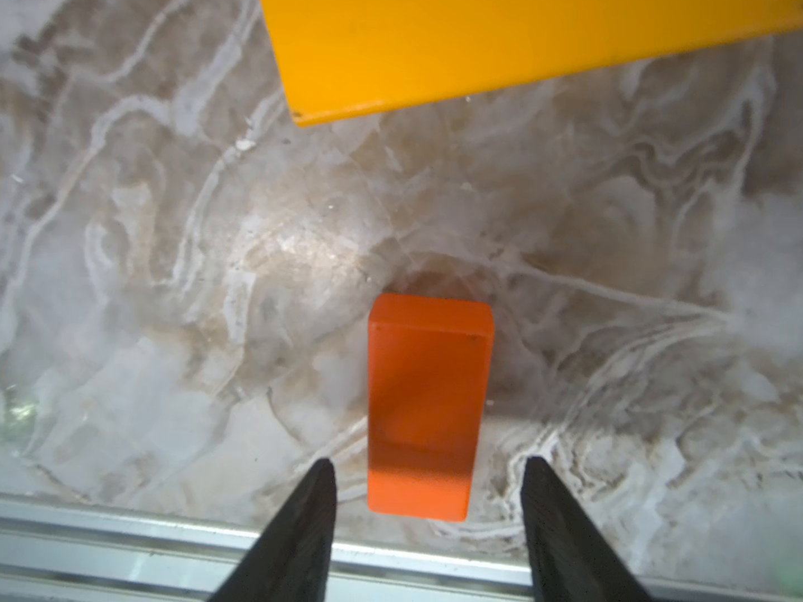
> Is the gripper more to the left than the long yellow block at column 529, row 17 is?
yes
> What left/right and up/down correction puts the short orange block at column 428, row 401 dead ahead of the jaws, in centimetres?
left by 0.1 cm, up by 1.8 cm
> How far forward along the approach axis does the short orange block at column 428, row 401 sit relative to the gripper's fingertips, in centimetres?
0.6 cm
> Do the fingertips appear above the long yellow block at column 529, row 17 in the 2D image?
no
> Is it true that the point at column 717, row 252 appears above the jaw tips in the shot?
yes
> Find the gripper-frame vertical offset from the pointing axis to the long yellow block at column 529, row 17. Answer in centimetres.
up by 9.4 cm
